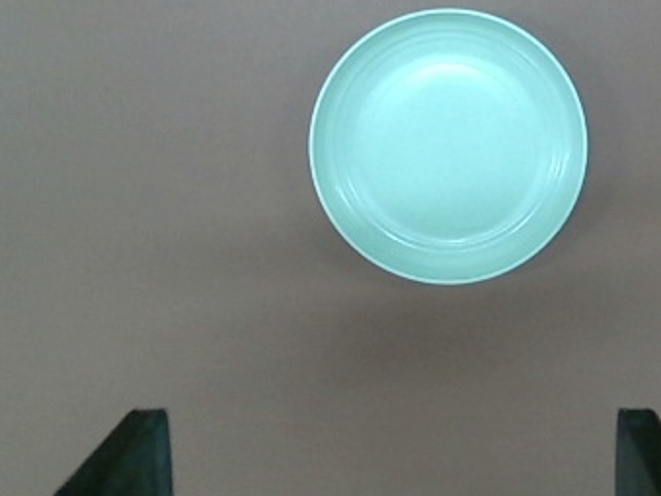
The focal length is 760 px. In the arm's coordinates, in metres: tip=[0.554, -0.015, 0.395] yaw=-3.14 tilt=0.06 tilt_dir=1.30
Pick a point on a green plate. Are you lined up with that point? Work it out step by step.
Green plate: at (447, 122)
Going straight down, the gripper lands at: (437, 147)
Error right in the picture ≈ 0.008 m
Error up in the picture ≈ 0.019 m
Picture right, in the arm's axes = (cos(yaw), sin(yaw)) = (cos(-3.14), sin(-3.14)) = (-1.000, -0.002)
Picture up, in the arm's axes = (-sin(yaw), cos(yaw)) = (0.002, -1.000)
Move = error right × picture right + error up × picture up = 0.008 × (-1.000, -0.002) + 0.019 × (0.002, -1.000) = (-0.008, -0.019) m
Target = tip + move = (0.554, -0.015) + (-0.008, -0.019) = (0.546, -0.034) m
Length of the move = √((-0.008)² + (-0.019)²) = 0.021 m
Lined up (within 0.02 m)? 0.021 ≥ 0.02, so no
